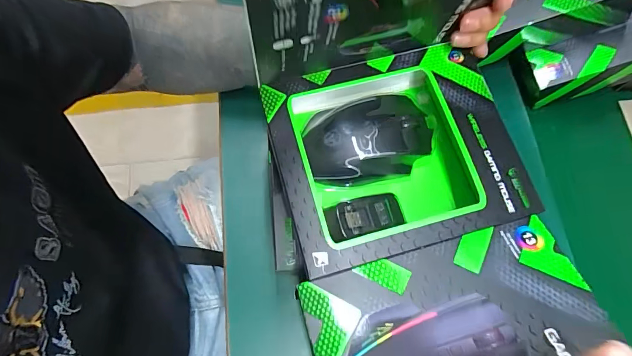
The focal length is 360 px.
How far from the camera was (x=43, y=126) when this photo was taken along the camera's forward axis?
270 millimetres

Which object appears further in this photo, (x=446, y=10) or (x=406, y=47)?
(x=406, y=47)

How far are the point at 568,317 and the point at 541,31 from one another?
28.6 cm

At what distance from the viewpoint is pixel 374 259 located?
252mm

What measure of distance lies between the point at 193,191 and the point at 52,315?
0.303 m

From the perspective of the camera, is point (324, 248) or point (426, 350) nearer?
point (426, 350)

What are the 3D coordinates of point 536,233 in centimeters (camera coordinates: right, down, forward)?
(15.7, 4.0, 25.4)

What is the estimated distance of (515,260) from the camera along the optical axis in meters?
0.246

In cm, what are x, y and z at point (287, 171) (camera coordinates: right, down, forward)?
(-2.1, -0.5, 26.8)

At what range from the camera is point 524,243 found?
0.252 metres

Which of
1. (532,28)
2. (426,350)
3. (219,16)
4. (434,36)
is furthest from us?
(532,28)

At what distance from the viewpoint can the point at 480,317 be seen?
8.99 inches

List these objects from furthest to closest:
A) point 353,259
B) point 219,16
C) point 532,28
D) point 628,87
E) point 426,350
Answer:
1. point 628,87
2. point 532,28
3. point 219,16
4. point 353,259
5. point 426,350

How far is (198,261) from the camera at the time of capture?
49.4 cm

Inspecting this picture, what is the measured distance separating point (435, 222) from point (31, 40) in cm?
31.1

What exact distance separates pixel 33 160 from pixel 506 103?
45.4 cm

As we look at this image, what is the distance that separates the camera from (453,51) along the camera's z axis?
11.89 inches

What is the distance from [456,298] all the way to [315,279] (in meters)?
0.094

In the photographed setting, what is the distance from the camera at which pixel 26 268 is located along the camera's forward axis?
22.5 centimetres

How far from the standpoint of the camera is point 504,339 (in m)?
0.221

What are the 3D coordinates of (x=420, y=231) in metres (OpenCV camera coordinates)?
(0.075, 0.039, 0.258)

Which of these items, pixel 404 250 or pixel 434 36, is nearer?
pixel 404 250

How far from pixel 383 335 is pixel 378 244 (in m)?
0.059
